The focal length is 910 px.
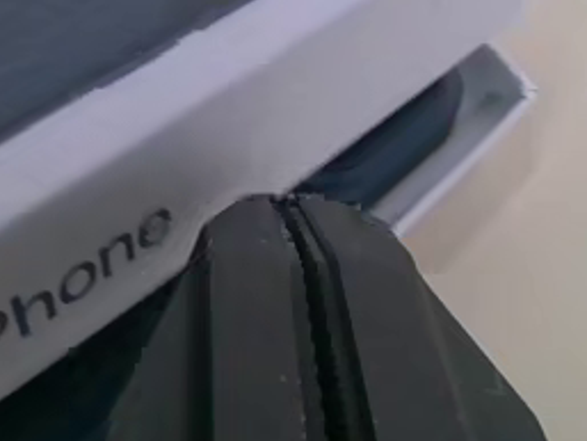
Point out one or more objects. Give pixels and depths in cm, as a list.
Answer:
- offset white box (455,149): 14.8 cm

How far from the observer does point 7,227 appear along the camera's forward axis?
8.2cm

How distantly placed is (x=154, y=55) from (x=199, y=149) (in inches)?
0.44

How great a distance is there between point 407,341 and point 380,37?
53mm

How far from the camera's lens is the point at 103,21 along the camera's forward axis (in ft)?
0.321

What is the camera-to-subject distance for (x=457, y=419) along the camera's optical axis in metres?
0.065

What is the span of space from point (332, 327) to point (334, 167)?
0.055 meters

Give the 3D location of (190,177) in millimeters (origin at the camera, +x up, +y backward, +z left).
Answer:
(5, -98, 11)

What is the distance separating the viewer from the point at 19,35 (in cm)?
9.5

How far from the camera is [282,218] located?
91 mm

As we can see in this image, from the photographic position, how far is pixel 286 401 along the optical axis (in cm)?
6.4

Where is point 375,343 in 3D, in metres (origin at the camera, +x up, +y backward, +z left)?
(-0.009, -0.069, -0.006)

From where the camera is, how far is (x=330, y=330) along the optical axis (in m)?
0.072

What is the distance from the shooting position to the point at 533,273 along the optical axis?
0.160m

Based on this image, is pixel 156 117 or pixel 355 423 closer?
pixel 355 423

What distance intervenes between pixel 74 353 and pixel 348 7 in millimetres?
51

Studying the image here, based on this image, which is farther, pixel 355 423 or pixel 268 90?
pixel 268 90
